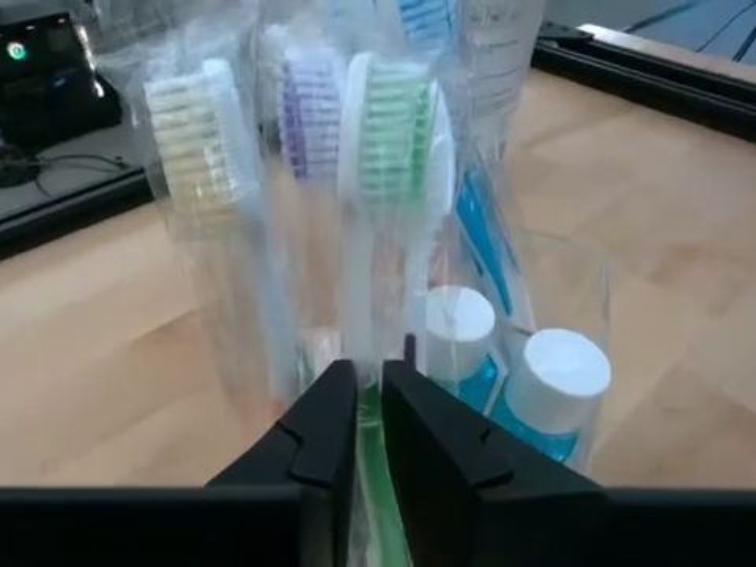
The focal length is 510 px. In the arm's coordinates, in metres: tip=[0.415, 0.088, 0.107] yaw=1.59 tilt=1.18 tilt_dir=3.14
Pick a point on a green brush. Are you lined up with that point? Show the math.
Green brush: pixel (392, 117)
Spot straight below the gripper: (366, 377)
Error right in the picture: about 0.003 m
Error up in the picture: about 0.027 m
Picture right, in the arm's axes = (cos(yaw), sin(yaw)) = (cos(1.59), sin(1.59)) = (-0.019, 1.000)
Picture up, in the arm's axes = (-sin(yaw), cos(yaw)) = (-1.000, -0.019)
Move = error right * picture right + error up * picture up = 0.003 * (-0.019, 1.000) + 0.027 * (-1.000, -0.019) = (-0.027, 0.002) m
Target = tip + move = (0.415, 0.088) + (-0.027, 0.002) = (0.388, 0.090) m
Length of the move = sqrt((-0.027)^2 + 0.002^2) = 0.027 m
Lined up (within 0.02 m)? 0.027 >= 0.02, so no
